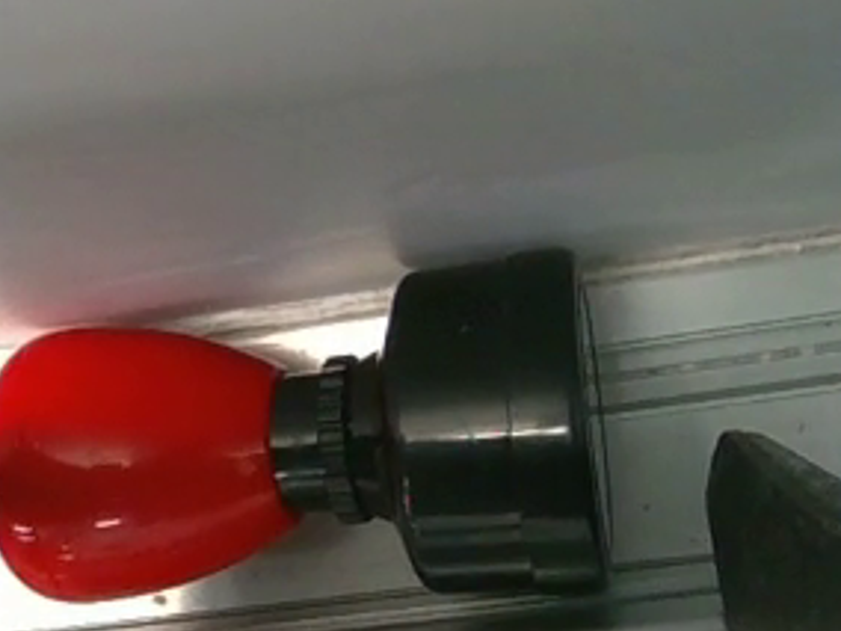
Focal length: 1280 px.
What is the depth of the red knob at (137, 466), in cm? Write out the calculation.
True size ≈ 3.2 cm
Opposite edges: (124, 331), (150, 590)
Apparent size = √((150 - 124)² + (590 - 331)²) = 260 px
Depth = focal length × true size / apparent size = 1280 × 3.2 / 260 = 15.8 cm
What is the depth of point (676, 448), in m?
0.167
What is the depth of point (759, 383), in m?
0.168
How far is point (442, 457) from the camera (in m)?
0.145
